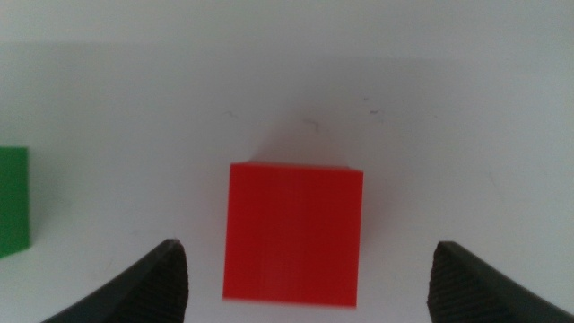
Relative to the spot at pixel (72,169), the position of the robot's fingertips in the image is lower.
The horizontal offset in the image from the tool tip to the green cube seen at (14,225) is 0.140 m to the left.
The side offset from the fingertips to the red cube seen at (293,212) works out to 0.004 m to the left.
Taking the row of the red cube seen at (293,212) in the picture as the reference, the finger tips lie below it.
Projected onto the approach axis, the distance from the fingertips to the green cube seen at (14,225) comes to 0.075 m.
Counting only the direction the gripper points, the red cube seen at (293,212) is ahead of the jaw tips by 0.036 m.
